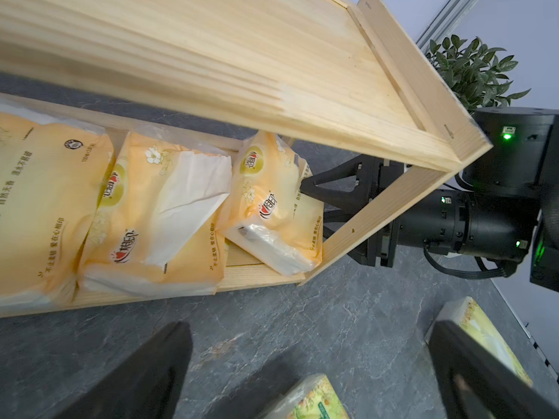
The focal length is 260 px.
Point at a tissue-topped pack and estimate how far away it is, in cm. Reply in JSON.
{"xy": [25, 162], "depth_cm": 17.0}
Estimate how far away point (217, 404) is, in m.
0.20
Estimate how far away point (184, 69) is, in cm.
8.2
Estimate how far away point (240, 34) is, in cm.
12.1
